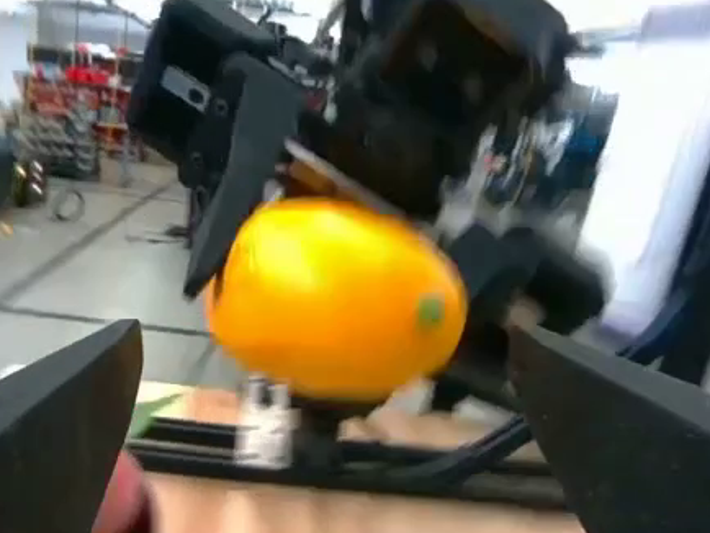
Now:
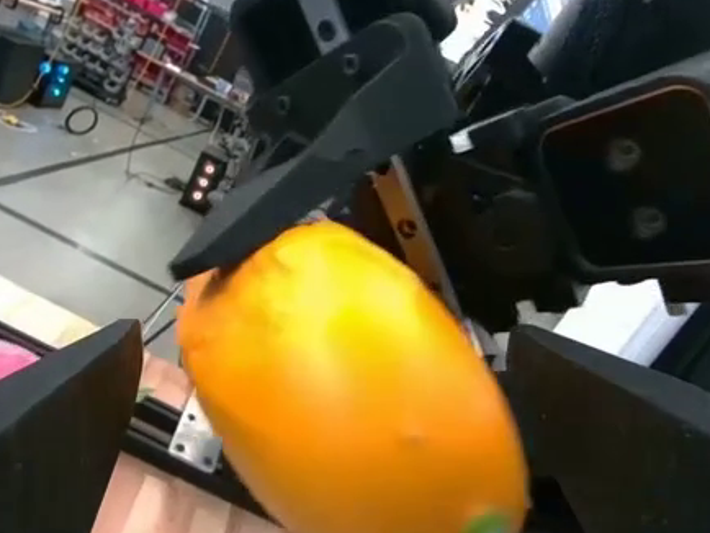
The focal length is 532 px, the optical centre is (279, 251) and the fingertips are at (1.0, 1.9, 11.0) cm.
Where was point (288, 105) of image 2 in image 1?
[201, 157]
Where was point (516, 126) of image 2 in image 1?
[357, 82]
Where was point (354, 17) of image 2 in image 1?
[206, 77]
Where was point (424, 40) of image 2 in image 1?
[255, 64]
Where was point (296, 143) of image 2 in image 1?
[216, 179]
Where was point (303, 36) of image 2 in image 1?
[183, 108]
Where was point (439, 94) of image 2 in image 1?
[285, 93]
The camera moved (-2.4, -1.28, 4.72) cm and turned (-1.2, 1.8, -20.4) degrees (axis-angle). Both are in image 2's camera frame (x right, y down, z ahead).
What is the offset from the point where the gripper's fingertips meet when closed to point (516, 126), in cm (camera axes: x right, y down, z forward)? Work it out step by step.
Match in image 1: (357, 82)
Lens distortion: small
With the camera's turn undone = (357, 82) rotated by (1.2, -1.8, 20.4) degrees = (397, 106)
Shift in x = 397 − 516 = -119 px
Pixels from centre = 397 − 279 = 118 px
Depth = (focal length × move right − pixels from centre × move ahead) / shift = (532 × (-2.4) − 118 × 4.72) / (-119) = (-1276.8 − 556.96) / (-119) = -1833.76 / (-119) = 15.4 cm
Right of the camera = (x − centre x) × depth / focal length = (516 − 279) × 15.4 / 532 = 6.9 cm
Down from the camera = (y − centre y) × depth / focal length = (126 − 251) × 15.4 / 532 = -3.6 cm
From the fingertips = (right, down, depth) − fingertips = (6.9, -3.6, 15.4) − (1.0, 1.9, 11.0) = (5.9, -5.5, 4.4) cm
Between the fingers? no
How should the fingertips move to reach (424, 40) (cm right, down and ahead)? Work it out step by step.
Match in image 1: (255, 64)
Lens distortion: small
With the camera's turn undone = (255, 64) rotated by (1.2, -1.8, 20.4) degrees = (308, 52)
Shift in x = 308 − 424 = -116 px
Pixels from centre = 308 − 279 = 29 px
Depth = (focal length × move right − pixels from centre × move ahead) / shift = (532 × (-2.4) − 29 × 4.72) / (-116) = (-1276.8 − 136.88) / (-116) = -1413.68 / (-116) = 12.2 cm
Right of the camera = (x − centre x) × depth / focal length = (424 − 279) × 12.2 / 532 = 3.3 cm
Down from the camera = (y − centre y) × depth / focal length = (40 − 251) × 12.2 / 532 = -4.8 cm
From the fingertips = (right, down, depth) − fingertips = (3.3, -4.8, 12.2) − (1.0, 1.9, 11.0) = (2.3, -6.7, 1.2) cm
Between the fingers? no
